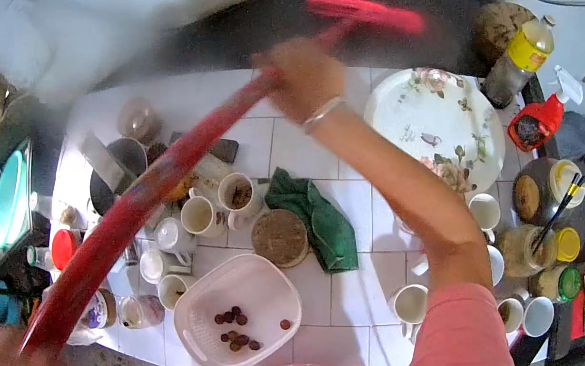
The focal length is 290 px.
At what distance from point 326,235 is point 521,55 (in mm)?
556

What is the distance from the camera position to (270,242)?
514 millimetres

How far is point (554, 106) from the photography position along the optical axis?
410 millimetres

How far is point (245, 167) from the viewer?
635 mm

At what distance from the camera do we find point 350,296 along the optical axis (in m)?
0.532

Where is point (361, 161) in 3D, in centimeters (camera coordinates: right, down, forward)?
(7.3, -2.3, 30.4)

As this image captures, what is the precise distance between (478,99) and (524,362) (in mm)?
671

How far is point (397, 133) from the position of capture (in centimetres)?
61.5

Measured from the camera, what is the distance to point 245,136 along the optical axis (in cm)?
66.2

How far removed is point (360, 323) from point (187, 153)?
18.69 inches

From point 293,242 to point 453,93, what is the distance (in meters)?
0.527

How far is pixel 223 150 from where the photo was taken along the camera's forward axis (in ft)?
2.091

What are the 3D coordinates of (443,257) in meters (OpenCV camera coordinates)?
(0.150, 0.077, 0.261)

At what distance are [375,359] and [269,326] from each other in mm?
218

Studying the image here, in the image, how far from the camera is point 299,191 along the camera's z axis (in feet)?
1.936

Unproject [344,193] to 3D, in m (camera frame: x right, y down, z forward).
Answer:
(0.107, 0.023, 0.599)

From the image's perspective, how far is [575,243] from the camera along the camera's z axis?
0.361 m

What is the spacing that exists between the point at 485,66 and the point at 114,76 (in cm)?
103.5
